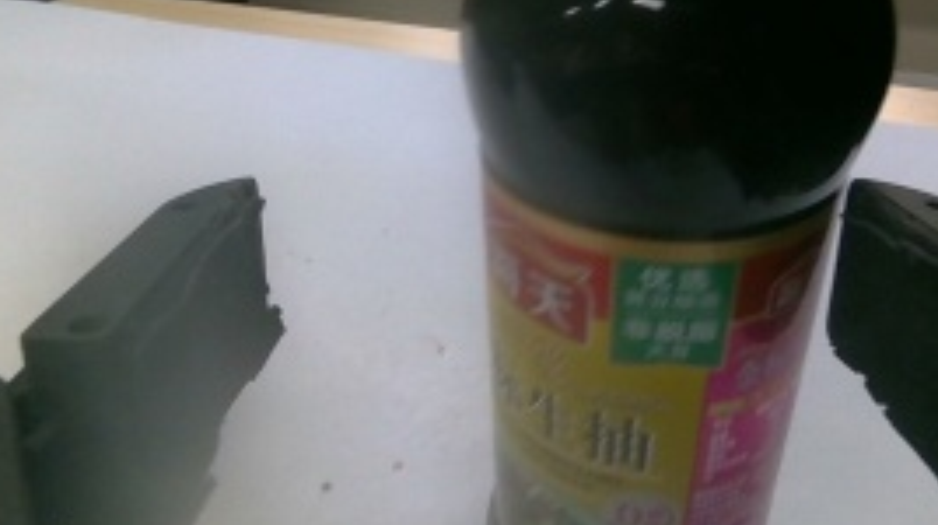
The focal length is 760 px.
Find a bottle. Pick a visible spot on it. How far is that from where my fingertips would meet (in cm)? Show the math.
Where the fingertips would meet: pixel (538, 214), depth ≈ 11.2 cm
Bottle: pixel (677, 187), depth ≈ 8.3 cm
Forward = object depth - fingertip depth = 8.3 - 11.2 = -2.9 cm
Right of the fingertips ≈ 1.3 cm
Down from the fingertips ≈ -0.5 cm
Total distance = sqrt(forward^2 + right^2 + down^2) = sqrt((-2.9)^2 + 1.3^2 + (-0.5)^2) = 3.2 cm
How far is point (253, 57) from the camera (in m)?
0.524
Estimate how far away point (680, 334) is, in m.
0.094
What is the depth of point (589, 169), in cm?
8.5
